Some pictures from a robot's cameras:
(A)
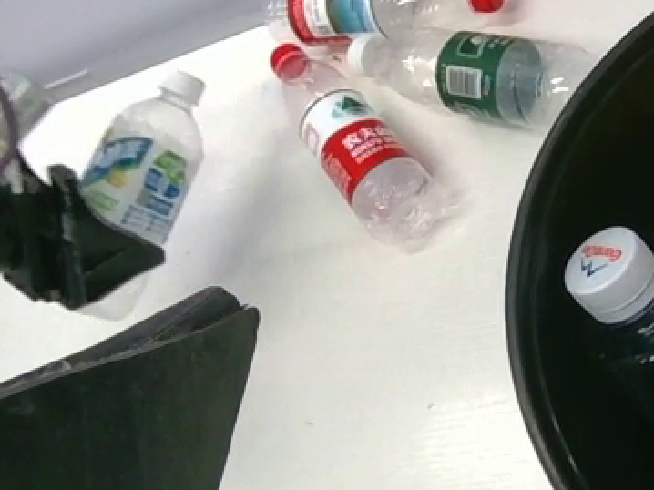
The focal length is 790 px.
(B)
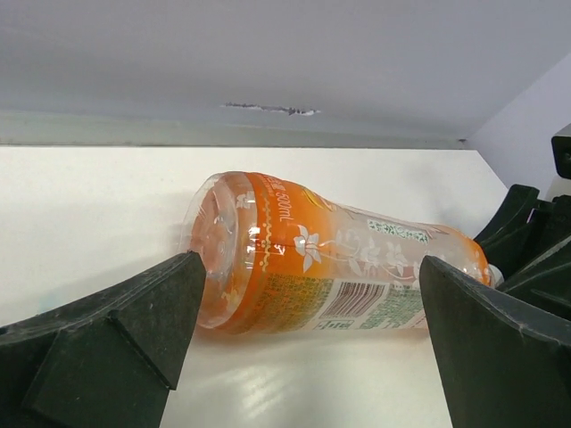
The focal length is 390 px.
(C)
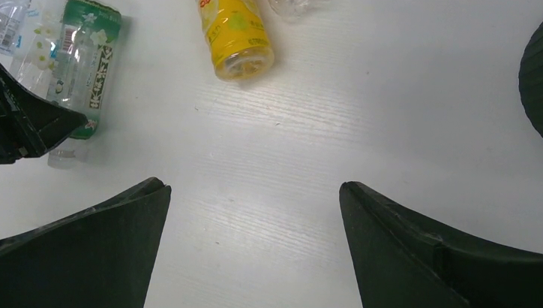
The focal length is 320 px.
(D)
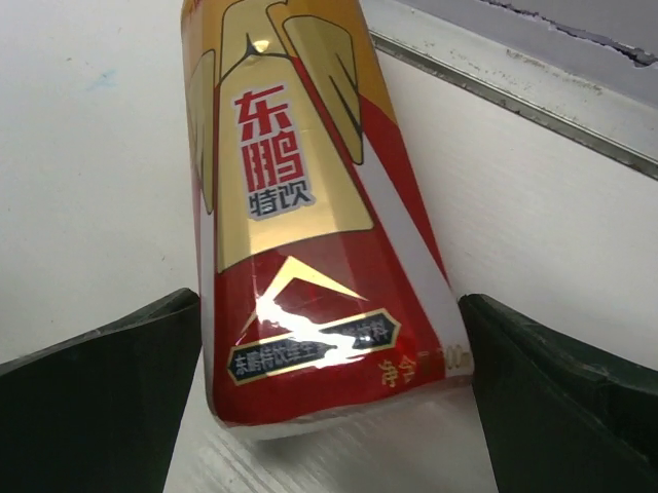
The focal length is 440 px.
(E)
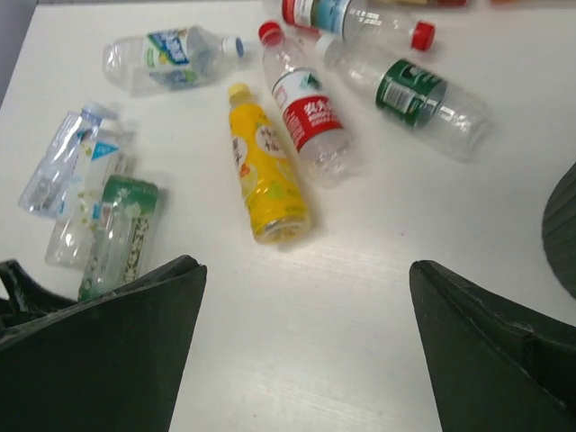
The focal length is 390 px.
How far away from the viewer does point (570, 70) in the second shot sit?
About 0.576 m
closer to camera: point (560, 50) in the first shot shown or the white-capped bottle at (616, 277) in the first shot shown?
The white-capped bottle at (616, 277) in the first shot shown
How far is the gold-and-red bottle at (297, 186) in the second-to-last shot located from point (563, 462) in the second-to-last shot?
About 0.083 m
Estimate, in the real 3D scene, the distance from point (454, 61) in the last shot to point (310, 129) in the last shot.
About 0.205 m
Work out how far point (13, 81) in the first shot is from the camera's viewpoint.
About 0.538 m
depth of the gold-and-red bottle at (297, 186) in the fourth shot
About 0.114 m
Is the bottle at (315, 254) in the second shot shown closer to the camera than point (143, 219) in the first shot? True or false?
True
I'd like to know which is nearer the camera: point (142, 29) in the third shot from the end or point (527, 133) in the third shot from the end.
Point (527, 133) in the third shot from the end
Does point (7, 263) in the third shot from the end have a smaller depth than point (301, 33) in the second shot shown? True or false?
True
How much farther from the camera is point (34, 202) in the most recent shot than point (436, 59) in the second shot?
0.175 m
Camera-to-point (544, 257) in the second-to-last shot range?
About 0.150 m
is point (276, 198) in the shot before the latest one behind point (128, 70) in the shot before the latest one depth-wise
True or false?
False
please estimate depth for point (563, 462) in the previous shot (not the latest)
About 0.082 m
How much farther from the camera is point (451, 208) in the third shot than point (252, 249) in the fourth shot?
0.235 m
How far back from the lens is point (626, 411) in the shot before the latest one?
About 0.064 m
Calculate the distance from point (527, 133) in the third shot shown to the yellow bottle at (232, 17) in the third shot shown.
About 0.320 m
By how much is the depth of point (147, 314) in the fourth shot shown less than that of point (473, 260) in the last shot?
0.296 m
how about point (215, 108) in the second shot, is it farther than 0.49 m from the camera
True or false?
False
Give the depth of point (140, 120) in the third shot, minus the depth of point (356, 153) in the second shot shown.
0.078 m
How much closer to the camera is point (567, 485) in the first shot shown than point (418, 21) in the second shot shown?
0.072 m
